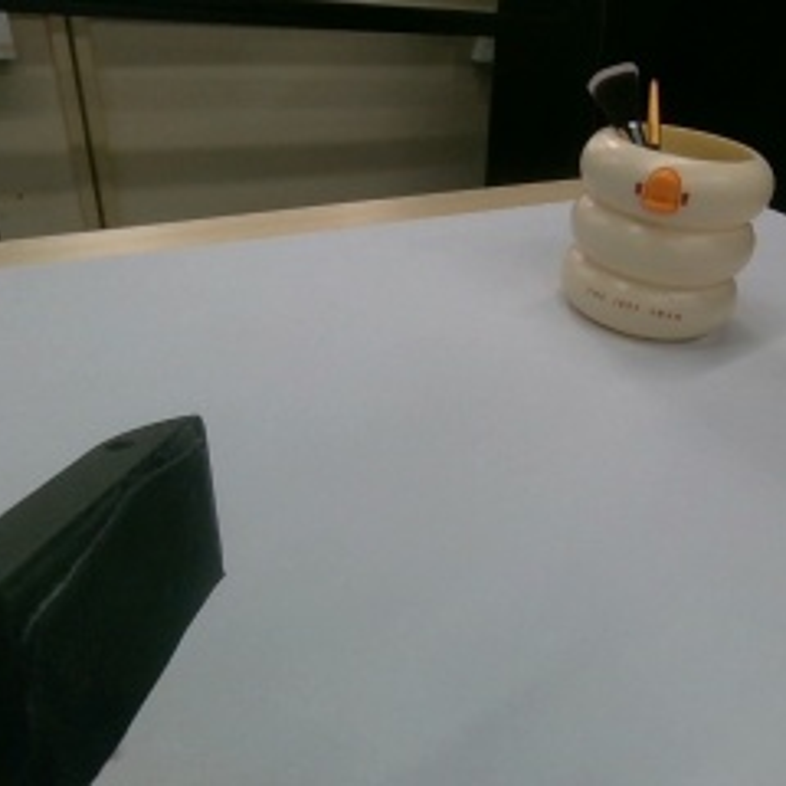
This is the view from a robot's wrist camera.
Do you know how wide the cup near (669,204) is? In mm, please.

95

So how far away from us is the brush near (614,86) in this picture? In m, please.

0.382

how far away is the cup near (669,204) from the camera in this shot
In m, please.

0.344

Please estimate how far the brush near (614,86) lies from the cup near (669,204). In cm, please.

8.5

